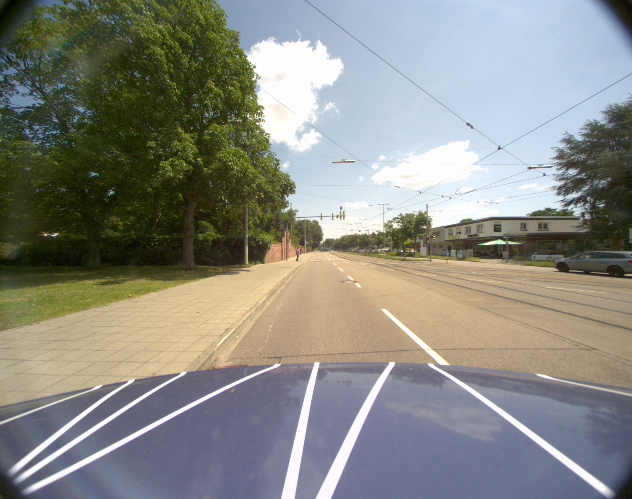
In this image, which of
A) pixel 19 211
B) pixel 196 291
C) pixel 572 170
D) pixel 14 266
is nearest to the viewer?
pixel 196 291

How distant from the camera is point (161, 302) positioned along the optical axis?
20.6 feet

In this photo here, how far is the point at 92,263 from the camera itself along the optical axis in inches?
530

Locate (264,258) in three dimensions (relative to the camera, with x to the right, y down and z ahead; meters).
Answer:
(-4.40, 0.58, 18.68)

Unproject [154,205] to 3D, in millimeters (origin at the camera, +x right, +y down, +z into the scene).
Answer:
(-14907, -4284, 20349)

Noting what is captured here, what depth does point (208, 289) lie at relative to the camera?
8216mm

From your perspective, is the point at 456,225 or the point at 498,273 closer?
the point at 498,273

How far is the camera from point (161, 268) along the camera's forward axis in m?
15.3

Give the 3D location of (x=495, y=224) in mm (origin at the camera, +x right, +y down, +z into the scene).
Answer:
(29666, -4609, 36912)

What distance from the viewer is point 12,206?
10.2 m

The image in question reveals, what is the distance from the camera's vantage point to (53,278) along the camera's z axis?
10.5 m

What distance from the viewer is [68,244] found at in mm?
17497

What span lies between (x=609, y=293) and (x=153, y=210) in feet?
85.4

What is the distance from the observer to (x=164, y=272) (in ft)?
41.5

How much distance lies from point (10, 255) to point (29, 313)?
1994 cm

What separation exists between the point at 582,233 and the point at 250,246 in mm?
39535

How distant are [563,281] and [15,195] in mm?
25789

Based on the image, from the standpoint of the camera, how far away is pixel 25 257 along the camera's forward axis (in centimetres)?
1654

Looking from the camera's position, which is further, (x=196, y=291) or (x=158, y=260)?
(x=158, y=260)

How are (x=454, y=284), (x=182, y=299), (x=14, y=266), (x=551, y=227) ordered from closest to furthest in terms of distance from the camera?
(x=182, y=299) → (x=454, y=284) → (x=14, y=266) → (x=551, y=227)

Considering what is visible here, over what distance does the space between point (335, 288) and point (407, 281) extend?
3.64m

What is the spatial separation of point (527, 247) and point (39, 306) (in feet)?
160

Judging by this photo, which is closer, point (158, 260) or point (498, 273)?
point (498, 273)
